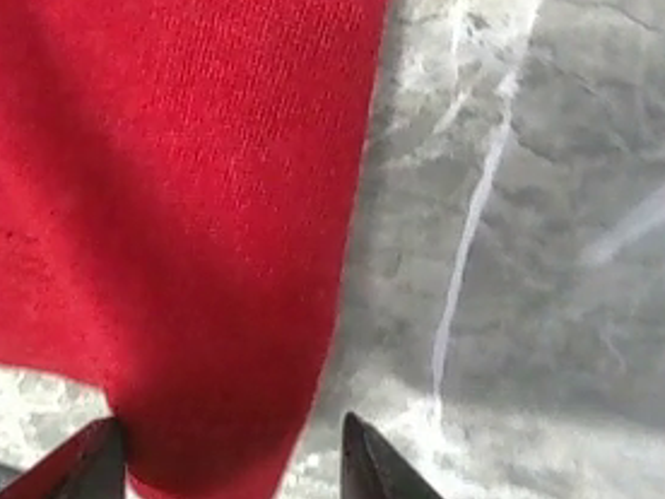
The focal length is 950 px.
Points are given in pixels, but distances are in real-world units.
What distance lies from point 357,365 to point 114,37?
0.067 metres

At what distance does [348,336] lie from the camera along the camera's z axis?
155mm

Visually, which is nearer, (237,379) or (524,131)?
(524,131)

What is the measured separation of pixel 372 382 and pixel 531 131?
0.182 feet

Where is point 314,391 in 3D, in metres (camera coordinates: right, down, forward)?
(-0.003, 0.025, 0.166)

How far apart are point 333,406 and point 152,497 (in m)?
0.039

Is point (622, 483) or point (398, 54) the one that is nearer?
point (398, 54)

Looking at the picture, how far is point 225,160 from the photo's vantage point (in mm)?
129

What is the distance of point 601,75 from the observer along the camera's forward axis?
117 millimetres

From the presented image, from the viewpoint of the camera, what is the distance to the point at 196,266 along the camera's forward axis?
5.51 inches

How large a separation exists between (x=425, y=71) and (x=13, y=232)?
73mm

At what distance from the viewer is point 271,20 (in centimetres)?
11.6

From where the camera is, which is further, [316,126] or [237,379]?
[237,379]

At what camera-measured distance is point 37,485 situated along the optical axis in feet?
0.359

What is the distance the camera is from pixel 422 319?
14.9 centimetres

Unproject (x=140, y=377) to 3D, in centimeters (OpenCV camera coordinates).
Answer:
(-3.1, 2.1, 15.0)

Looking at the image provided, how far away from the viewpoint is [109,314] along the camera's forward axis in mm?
144

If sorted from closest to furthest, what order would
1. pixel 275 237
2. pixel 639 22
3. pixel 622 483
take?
pixel 639 22 → pixel 275 237 → pixel 622 483

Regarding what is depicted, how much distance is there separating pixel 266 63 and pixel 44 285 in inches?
2.47

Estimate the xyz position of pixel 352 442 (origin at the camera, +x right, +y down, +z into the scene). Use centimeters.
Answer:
(0.3, 2.8, 13.5)

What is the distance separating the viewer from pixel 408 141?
12.9 cm

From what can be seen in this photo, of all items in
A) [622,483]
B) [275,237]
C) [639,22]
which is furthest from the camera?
[622,483]

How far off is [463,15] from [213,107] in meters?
0.033
